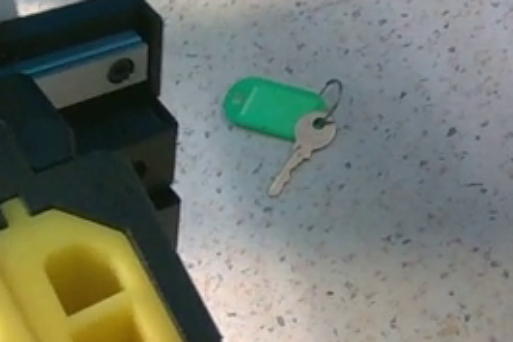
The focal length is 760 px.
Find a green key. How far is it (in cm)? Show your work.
Position in the image: (261, 105)
Opposite edges: (281, 138), (282, 83)
Size in pixels = √((282 − 281)² + (138 − 83)²) = 55 px
Actual size ≈ 2.3 cm
Distance = focal length × actual size / size in pixels = 760 × 2.3 / 55 = 31.8 cm
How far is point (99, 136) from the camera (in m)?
0.156
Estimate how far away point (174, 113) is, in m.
0.339
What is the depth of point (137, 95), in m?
0.159
